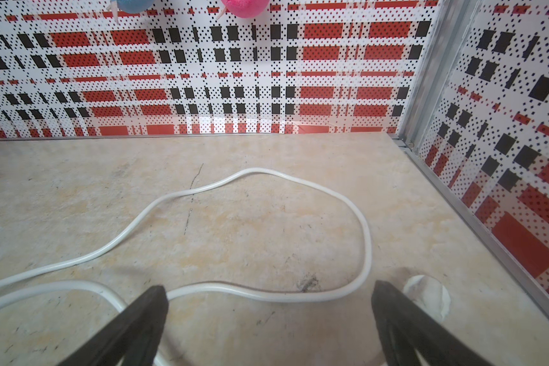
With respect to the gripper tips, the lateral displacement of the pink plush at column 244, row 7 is 33 mm to the left.
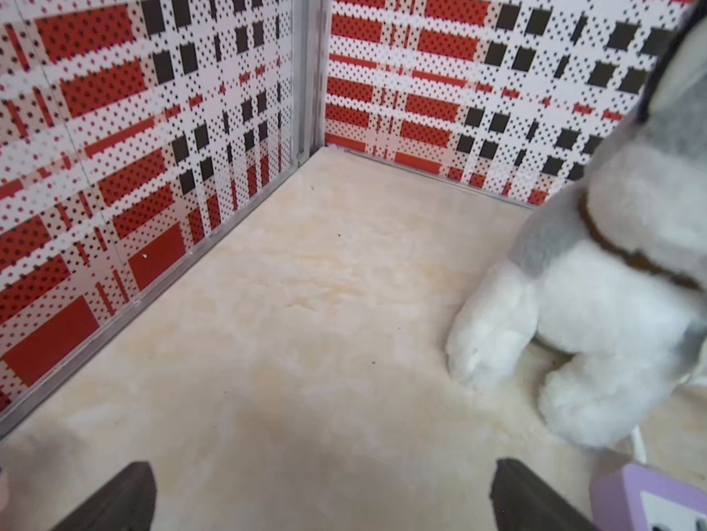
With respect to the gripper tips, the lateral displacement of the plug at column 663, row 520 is 181 mm to the right.
